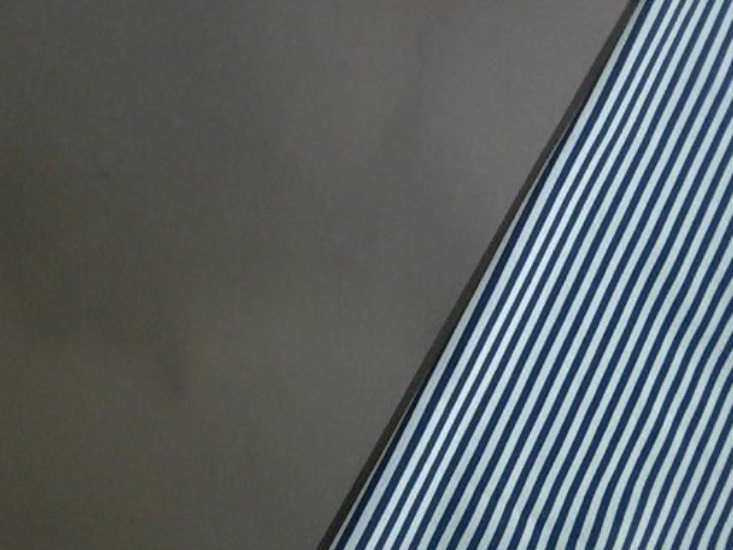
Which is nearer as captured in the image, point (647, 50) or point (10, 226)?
point (10, 226)

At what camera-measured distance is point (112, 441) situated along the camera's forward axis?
22.4 cm

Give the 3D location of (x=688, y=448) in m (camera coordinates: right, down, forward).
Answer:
(0.118, 0.064, 0.241)

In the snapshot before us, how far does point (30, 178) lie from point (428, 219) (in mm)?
138

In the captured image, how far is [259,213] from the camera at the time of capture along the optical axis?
0.766 ft

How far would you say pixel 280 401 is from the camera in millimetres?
230

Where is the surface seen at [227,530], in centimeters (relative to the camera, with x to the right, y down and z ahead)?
(-4.7, 8.7, 22.5)

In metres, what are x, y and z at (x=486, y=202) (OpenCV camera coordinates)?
(0.044, -0.027, 0.241)

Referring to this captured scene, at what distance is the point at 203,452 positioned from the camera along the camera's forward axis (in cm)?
22.6

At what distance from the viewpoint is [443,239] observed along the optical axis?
0.238 m

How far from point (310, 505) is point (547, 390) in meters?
0.093

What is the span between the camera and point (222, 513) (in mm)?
226

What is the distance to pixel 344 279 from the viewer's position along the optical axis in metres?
0.234

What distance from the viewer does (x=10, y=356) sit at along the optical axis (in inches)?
8.78

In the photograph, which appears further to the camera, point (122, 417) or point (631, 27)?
point (631, 27)

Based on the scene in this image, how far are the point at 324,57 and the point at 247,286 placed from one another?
8.7cm

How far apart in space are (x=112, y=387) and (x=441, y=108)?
15.1 centimetres

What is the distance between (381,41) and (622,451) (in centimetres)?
17.3

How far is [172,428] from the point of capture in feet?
0.742

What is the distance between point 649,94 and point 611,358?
0.101 meters

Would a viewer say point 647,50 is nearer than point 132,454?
No
